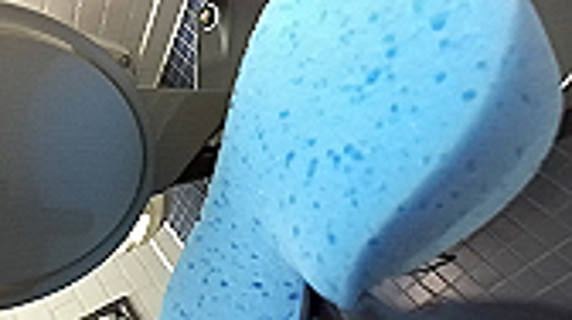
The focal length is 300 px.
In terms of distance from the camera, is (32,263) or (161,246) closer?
(32,263)

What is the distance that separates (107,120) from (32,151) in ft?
0.11

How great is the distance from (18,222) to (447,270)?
0.65m

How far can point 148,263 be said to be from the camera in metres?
1.12

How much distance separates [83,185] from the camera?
0.14 meters

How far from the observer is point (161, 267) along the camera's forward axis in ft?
3.73

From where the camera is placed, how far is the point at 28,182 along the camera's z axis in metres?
0.12

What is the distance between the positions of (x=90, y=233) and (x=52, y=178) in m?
0.03

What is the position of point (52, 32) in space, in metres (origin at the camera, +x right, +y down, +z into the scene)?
(-0.094, -0.054, 0.123)

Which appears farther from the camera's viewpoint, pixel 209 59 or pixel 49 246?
pixel 209 59

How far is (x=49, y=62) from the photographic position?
12.1cm

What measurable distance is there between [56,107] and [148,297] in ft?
3.63

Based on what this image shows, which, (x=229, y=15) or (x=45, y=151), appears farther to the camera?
(x=229, y=15)

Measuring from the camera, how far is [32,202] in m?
0.13

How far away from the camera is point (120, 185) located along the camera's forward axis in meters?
0.15

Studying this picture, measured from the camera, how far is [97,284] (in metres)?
1.01

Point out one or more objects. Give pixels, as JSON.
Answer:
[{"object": "sponge", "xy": [366, 154]}]

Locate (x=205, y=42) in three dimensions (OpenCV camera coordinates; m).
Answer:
(-0.162, -0.271, 0.670)
